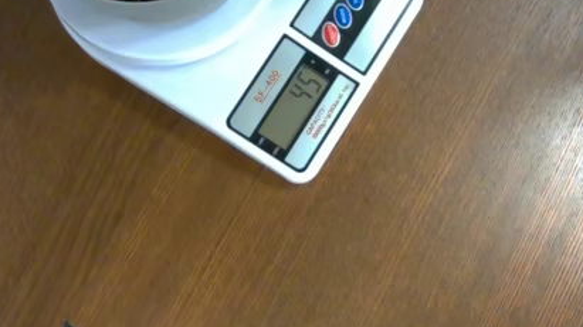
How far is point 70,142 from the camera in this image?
11.78 inches

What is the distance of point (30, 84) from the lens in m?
0.31

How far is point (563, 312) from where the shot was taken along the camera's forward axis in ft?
0.91

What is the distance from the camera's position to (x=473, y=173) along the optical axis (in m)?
0.29

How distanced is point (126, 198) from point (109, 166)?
0.078 feet

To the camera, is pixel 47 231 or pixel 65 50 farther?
pixel 65 50

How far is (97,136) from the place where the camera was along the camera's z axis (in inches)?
11.80

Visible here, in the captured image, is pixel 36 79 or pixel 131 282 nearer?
pixel 131 282

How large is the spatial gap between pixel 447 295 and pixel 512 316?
4.3cm

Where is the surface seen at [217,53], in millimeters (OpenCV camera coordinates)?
(-44, -65, 283)

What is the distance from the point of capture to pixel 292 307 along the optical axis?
0.911 ft

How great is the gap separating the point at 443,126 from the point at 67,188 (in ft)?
0.80

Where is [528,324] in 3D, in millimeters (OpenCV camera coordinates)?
(148, 101, 275)

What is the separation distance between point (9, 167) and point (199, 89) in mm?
133

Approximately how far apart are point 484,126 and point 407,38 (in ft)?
0.25

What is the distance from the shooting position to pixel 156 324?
0.28 meters

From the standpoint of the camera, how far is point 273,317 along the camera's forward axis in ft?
0.91

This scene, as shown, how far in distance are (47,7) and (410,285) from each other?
0.978 feet

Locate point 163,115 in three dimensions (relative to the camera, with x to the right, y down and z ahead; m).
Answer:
(-0.082, -0.030, 0.302)

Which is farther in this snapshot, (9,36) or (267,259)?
(9,36)

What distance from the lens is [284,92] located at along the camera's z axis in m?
0.28
